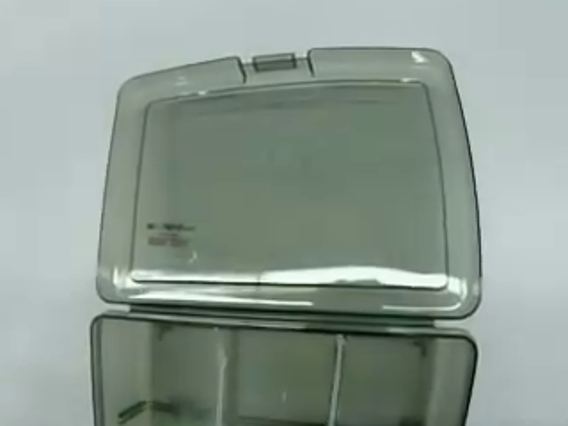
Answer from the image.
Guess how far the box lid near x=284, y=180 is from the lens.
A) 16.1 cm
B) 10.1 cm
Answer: A
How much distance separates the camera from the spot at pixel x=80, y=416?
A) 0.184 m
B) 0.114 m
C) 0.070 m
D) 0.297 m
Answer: A
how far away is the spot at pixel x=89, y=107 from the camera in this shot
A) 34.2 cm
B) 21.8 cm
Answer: B
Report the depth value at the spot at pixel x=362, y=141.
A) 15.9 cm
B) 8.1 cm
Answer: A
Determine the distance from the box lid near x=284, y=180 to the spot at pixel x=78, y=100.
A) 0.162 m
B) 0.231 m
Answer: A
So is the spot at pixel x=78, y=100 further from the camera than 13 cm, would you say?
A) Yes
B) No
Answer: A
